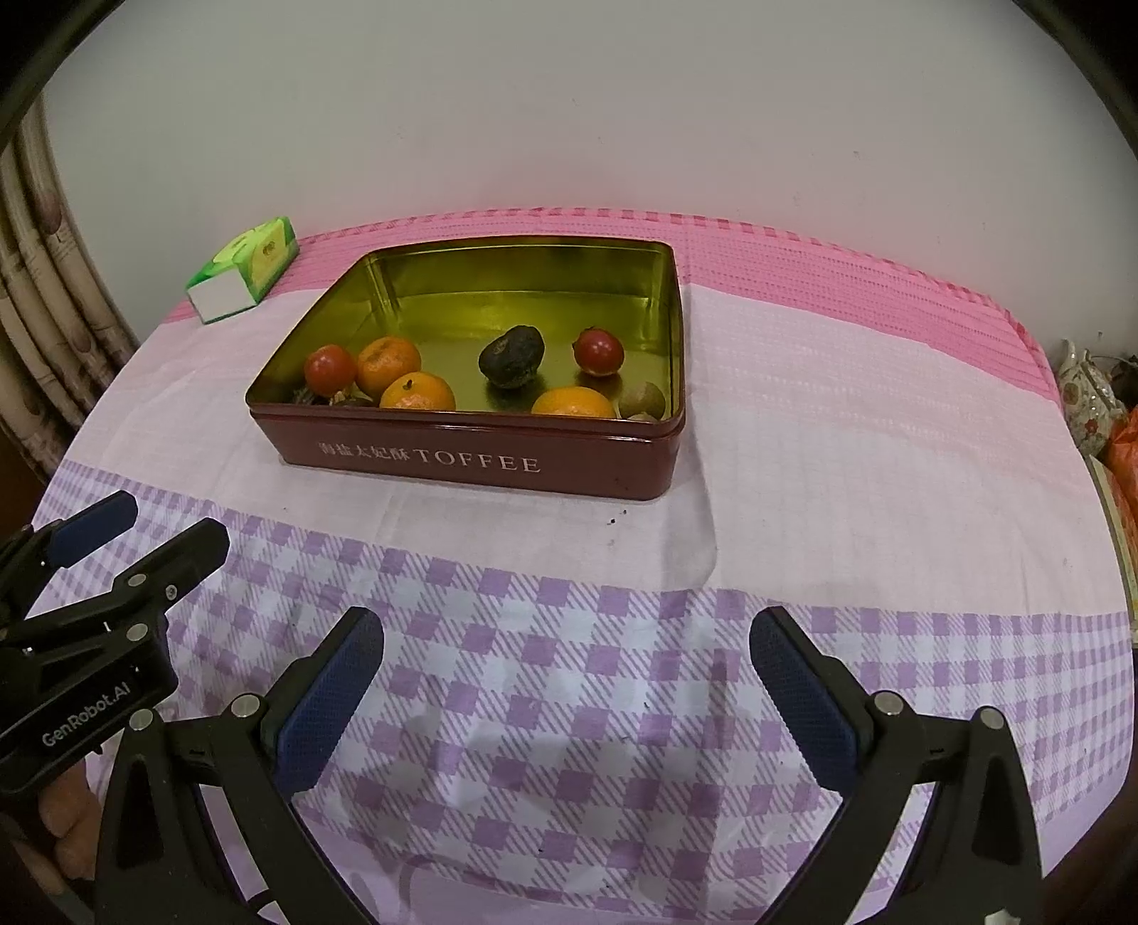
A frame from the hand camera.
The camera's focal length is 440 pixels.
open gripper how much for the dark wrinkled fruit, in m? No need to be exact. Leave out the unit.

0.04

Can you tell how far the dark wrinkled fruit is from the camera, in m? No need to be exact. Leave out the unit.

0.23

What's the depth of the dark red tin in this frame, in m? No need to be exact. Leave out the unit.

0.19

